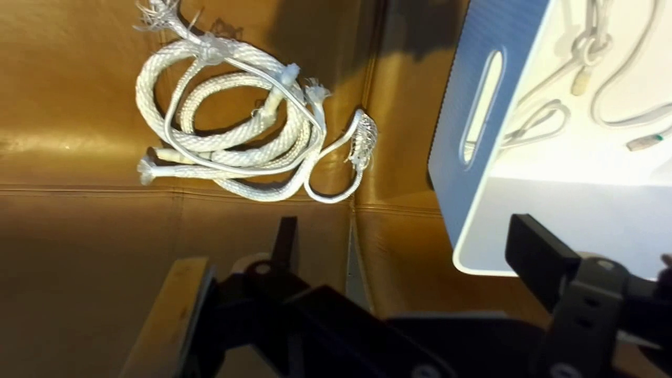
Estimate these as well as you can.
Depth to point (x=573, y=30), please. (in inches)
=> Approximately 15.5 in.
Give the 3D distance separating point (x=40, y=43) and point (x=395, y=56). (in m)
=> Approximately 0.344 m.
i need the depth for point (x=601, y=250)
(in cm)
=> Approximately 43.0 cm.
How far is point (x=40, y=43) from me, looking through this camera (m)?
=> Approximately 0.369 m.
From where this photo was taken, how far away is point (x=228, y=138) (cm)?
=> Approximately 42.7 cm.
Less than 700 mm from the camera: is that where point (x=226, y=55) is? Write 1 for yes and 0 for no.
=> 1
